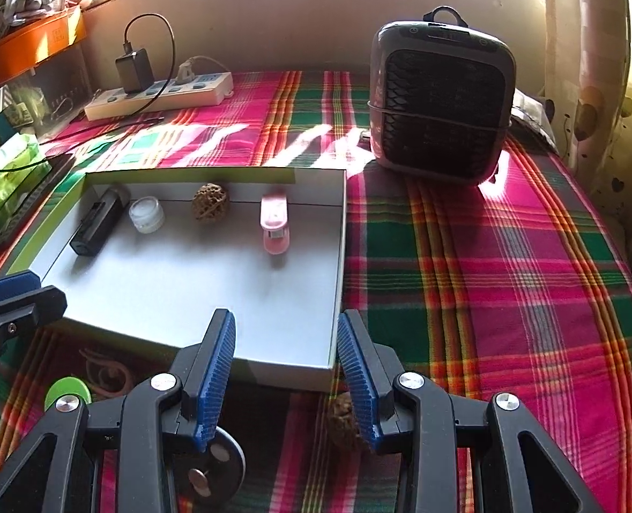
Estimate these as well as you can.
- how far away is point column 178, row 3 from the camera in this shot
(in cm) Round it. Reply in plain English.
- The distance from the camera to point column 178, row 3 is 42 cm.
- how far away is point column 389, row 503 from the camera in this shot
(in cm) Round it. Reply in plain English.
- The distance from the camera to point column 389, row 503 is 12 cm.
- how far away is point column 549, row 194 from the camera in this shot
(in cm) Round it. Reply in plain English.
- The distance from the camera to point column 549, row 194 is 27 cm.
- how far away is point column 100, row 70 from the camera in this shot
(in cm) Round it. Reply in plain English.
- The distance from the camera to point column 100, row 70 is 50 cm.
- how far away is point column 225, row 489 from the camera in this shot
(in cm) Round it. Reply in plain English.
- The distance from the camera to point column 225, row 489 is 12 cm.
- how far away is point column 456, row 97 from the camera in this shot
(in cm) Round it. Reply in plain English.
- The distance from the camera to point column 456, row 97 is 21 cm.
